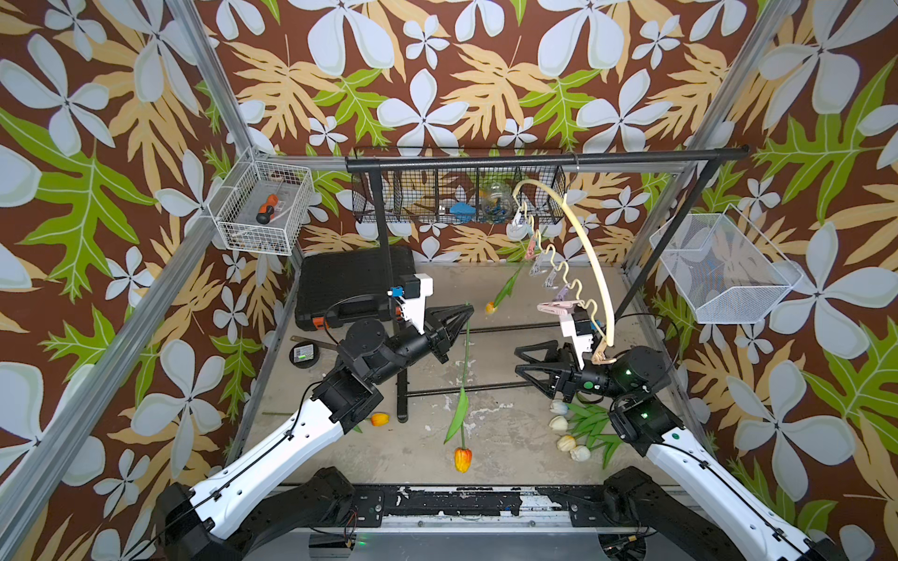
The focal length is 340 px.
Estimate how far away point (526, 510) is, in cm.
76.3
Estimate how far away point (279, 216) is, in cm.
84.5
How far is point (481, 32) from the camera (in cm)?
73.2
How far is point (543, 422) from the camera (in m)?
0.879
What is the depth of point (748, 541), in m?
0.429
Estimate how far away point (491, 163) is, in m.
0.514
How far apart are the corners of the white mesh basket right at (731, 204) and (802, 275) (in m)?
0.239
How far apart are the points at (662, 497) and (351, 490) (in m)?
0.578
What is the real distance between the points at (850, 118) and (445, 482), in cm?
102.2
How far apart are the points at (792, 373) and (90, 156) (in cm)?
126.9
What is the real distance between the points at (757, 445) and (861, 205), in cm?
50.2
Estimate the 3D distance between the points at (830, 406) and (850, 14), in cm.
66.5
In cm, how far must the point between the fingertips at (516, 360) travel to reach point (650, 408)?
22.9
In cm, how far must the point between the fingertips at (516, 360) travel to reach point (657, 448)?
24.7
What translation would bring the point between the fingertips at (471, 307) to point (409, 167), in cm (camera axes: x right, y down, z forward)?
-9.9, -21.1, -9.6
